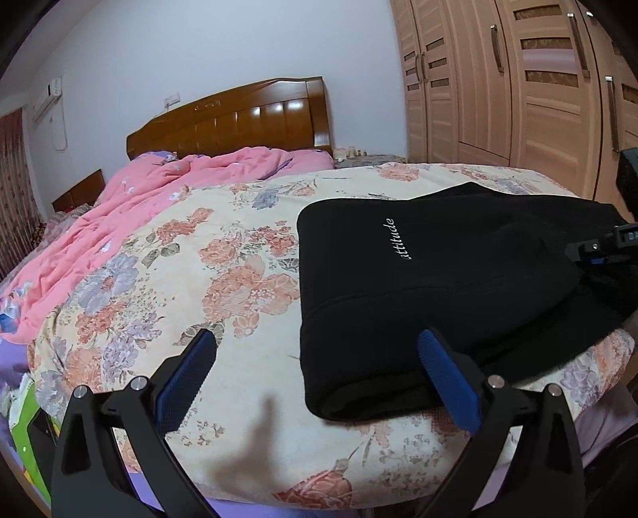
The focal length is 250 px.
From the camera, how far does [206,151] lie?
162.6 centimetres

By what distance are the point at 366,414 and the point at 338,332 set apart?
2.17 inches

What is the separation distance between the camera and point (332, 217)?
10.33 inches

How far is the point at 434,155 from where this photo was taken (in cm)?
132.0

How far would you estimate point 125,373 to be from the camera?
0.160 metres

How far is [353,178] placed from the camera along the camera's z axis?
0.516m

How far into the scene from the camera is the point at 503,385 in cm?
5.7

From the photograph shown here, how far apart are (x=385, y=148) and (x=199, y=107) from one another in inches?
60.48

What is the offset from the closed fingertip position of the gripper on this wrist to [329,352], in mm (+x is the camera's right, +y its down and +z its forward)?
(7, 16, 1)

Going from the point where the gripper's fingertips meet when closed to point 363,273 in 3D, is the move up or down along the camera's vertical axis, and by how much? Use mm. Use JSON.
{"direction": "up", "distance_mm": 26}

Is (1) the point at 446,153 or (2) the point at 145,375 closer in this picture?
(2) the point at 145,375

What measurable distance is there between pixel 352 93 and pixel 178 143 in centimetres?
143.1

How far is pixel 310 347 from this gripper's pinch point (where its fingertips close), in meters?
0.019

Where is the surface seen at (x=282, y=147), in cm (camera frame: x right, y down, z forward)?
(-25.3, -83.1, 162.5)

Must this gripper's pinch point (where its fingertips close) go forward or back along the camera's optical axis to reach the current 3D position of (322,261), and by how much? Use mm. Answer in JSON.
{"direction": "forward", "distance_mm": 80}

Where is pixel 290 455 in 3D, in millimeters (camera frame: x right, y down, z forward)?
(-17, 118, 115)

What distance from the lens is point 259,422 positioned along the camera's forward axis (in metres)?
0.134

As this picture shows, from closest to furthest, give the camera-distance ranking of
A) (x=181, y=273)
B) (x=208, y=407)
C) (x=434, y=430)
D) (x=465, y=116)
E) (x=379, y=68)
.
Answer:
(x=434, y=430)
(x=208, y=407)
(x=181, y=273)
(x=465, y=116)
(x=379, y=68)

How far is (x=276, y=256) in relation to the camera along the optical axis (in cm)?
29.0

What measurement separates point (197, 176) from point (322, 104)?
1042 mm

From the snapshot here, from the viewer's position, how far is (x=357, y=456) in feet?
0.367

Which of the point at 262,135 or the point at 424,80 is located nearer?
the point at 424,80

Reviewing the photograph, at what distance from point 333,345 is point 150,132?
233.8 centimetres

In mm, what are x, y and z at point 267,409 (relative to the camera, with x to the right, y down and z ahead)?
(-33, 99, 142)

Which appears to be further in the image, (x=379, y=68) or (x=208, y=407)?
(x=379, y=68)

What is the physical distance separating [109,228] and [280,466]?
0.977 metres

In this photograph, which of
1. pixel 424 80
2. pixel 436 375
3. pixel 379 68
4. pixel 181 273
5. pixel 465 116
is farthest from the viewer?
pixel 379 68
